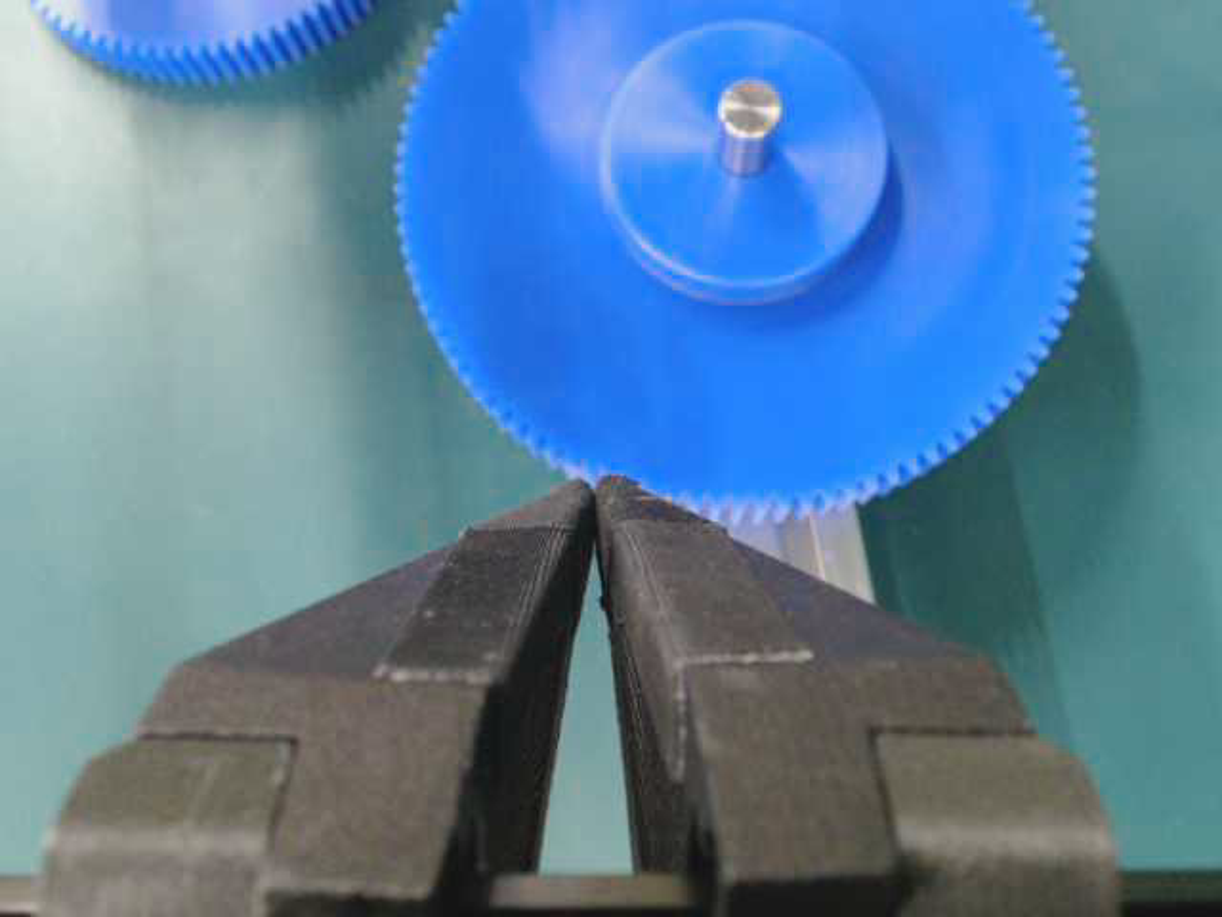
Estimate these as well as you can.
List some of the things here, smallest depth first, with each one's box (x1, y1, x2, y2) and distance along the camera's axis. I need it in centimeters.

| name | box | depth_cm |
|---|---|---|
| metal shaft | [718, 80, 783, 178] | 23.7 |
| blue plastic gear | [397, 0, 1096, 522] | 25.1 |

